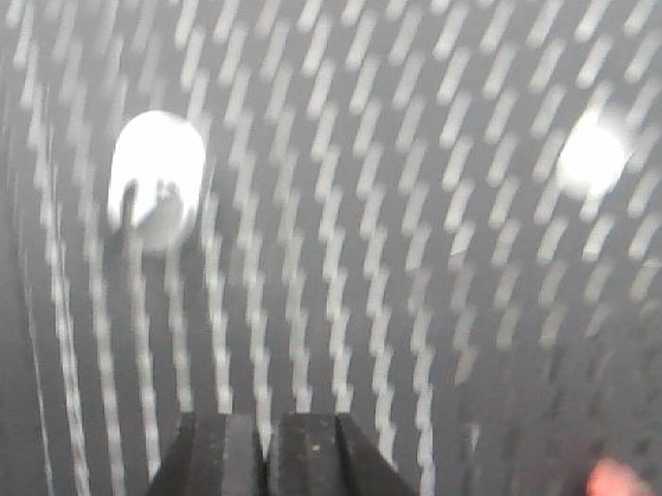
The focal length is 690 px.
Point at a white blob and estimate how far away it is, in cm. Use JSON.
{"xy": [156, 179], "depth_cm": 27.7}
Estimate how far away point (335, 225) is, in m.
0.27
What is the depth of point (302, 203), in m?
0.27
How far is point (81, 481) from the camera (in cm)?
29.9
